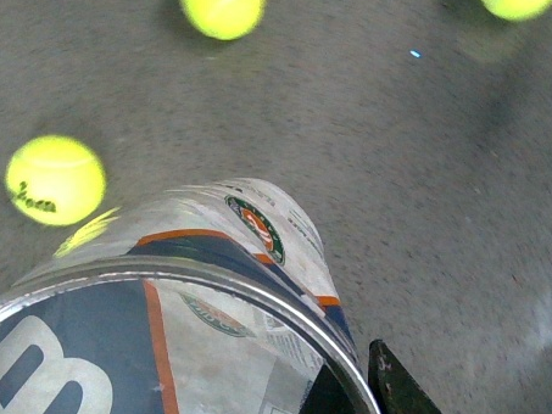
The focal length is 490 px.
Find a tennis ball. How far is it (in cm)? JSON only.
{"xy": [56, 180], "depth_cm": 34.8}
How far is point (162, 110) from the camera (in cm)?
42.0
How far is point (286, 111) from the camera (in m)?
0.42
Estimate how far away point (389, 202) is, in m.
0.41
